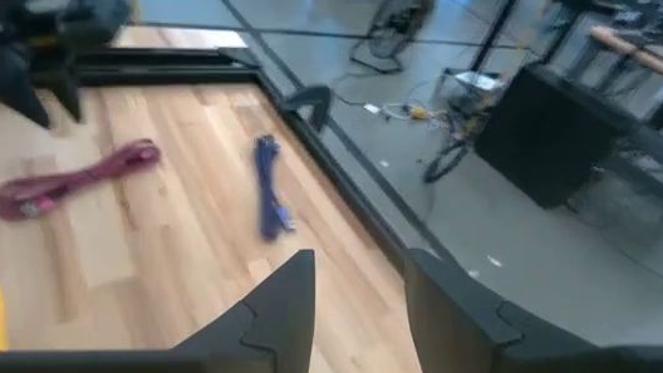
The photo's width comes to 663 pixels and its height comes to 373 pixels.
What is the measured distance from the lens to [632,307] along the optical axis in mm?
1896

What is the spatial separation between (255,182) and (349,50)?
2.96 m

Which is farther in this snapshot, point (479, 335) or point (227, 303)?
point (227, 303)

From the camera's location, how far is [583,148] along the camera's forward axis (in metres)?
2.10

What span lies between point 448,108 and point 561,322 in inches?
67.00

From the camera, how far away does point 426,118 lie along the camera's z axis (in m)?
2.74

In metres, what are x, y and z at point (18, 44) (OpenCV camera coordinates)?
(-0.218, -0.099, 0.280)

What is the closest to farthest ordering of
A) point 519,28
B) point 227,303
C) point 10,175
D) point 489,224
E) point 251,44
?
point 227,303 < point 10,175 < point 489,224 < point 251,44 < point 519,28

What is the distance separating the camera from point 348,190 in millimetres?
513

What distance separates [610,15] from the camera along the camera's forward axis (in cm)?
234.8

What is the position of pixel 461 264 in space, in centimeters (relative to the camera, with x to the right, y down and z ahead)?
(56.4, 33.9, 176.8)

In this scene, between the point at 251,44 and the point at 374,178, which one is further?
the point at 251,44

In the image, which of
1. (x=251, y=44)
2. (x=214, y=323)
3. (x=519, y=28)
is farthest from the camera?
(x=519, y=28)

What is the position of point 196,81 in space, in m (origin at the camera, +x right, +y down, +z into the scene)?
(-0.202, -0.158, 0.610)

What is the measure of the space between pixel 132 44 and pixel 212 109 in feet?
0.58

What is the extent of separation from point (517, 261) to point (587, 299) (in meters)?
0.34

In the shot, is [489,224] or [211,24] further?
[211,24]

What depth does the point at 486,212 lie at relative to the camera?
6.968 ft

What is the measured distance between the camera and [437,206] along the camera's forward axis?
2.04 metres

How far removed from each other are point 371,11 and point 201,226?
4.16 m

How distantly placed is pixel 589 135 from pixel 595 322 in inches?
36.03

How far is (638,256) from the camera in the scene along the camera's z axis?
222.8 centimetres

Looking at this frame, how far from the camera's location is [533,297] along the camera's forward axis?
1747mm
